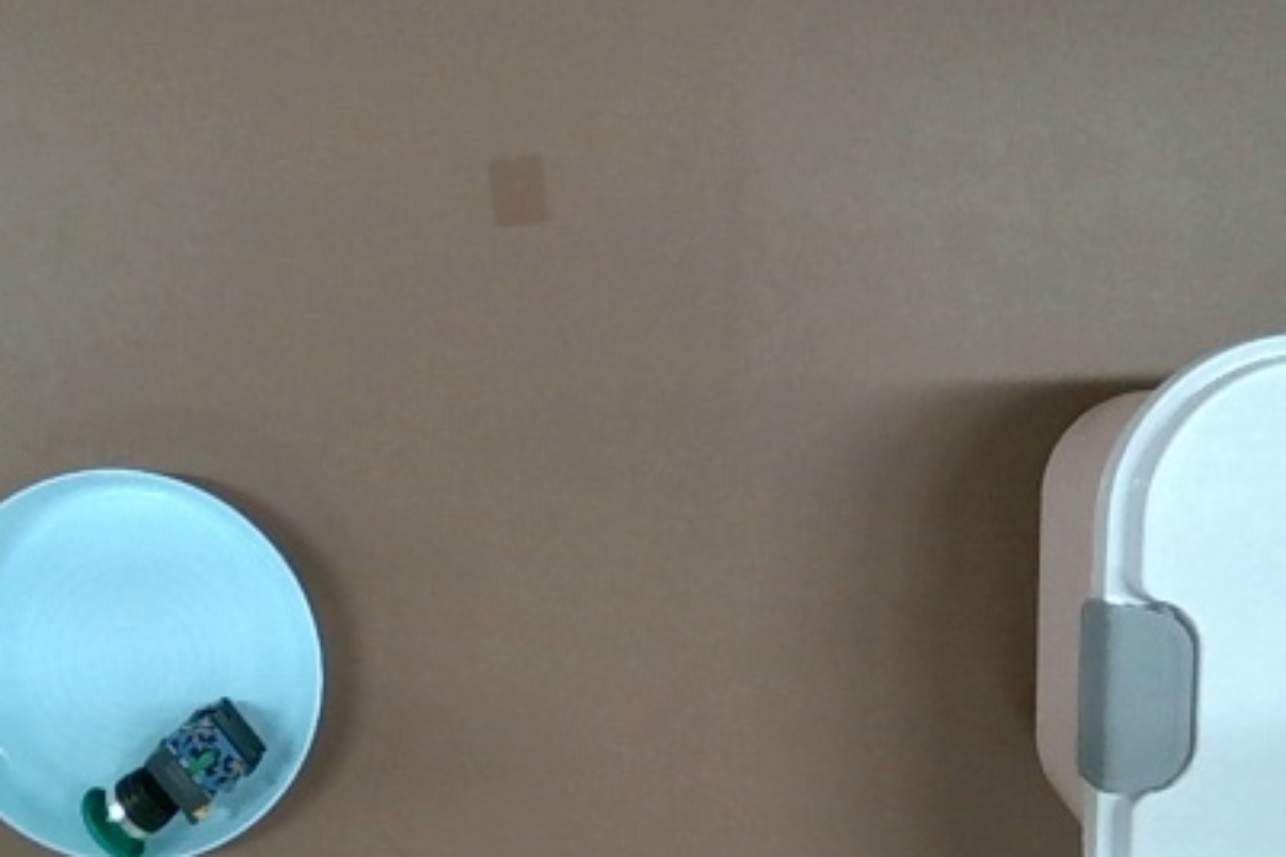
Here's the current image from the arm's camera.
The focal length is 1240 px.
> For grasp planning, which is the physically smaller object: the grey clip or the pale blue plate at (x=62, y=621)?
grey clip
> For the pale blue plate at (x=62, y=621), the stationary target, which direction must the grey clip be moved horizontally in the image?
left
